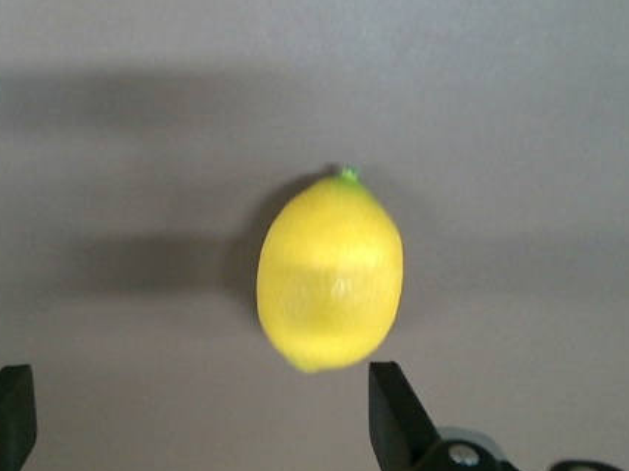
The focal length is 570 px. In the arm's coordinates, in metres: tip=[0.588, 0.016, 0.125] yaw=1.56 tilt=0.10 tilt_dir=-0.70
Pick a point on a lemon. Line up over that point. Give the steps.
Lemon: at (331, 272)
Going straight down, the gripper lands at: (231, 236)
Gap right in the picture ≈ 0.044 m
Gap up in the picture ≈ 0.003 m
Picture right, in the arm's axes = (cos(yaw), sin(yaw)) = (cos(1.56), sin(1.56)) = (0.011, 1.000)
Picture up, in the arm's axes = (-sin(yaw), cos(yaw)) = (-1.000, 0.011)
Move = gap right × picture right + gap up × picture up = 0.044 × (0.011, 1.000) + 0.003 × (-1.000, 0.011) = (-0.003, 0.044) m
Target = tip + move = (0.588, 0.016) + (-0.003, 0.044) = (0.585, 0.060) m
Length of the move = √((-0.003)² + 0.044²) = 0.044 m
Lined up to begin with (within 0.02 m)? 0.044 ≥ 0.02, so no
